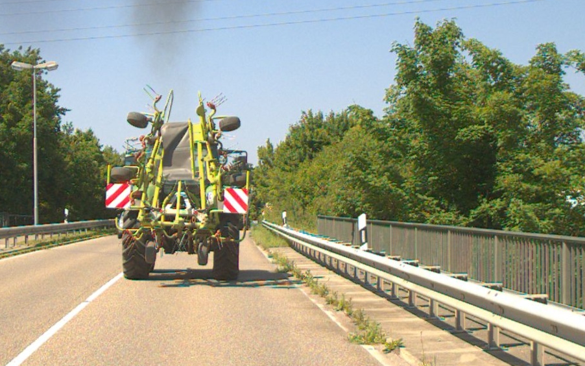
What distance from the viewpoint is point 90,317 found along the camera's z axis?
546 inches

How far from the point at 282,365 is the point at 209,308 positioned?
209 inches

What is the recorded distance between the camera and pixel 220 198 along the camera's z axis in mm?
19314

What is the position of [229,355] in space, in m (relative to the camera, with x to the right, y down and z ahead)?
(-0.64, 1.66, 10.51)

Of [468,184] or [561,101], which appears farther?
[468,184]

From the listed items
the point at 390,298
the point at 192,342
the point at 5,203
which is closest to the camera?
the point at 192,342

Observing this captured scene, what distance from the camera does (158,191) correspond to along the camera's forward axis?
18588 mm

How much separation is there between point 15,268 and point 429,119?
10233 millimetres

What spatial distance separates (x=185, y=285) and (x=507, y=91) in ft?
30.0

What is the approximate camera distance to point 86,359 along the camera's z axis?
33.4ft

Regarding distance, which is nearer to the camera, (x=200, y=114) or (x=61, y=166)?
(x=200, y=114)

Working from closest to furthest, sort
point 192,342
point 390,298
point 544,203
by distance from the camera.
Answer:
point 192,342
point 390,298
point 544,203

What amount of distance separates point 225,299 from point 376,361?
653 centimetres

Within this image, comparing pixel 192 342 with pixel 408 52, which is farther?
pixel 408 52

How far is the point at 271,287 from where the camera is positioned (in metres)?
19.2

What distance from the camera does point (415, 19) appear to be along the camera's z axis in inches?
1079

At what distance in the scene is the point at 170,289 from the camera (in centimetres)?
1868

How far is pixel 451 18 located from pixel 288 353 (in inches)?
702

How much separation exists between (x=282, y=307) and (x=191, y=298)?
6.76 ft

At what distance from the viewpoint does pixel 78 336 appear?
12.0m

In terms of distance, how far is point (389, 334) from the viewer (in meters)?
11.7

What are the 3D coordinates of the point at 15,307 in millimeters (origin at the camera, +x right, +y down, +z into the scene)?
(-4032, 1735, 14976)

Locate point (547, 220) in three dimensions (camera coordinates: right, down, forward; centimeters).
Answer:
(519, 73, 2186)
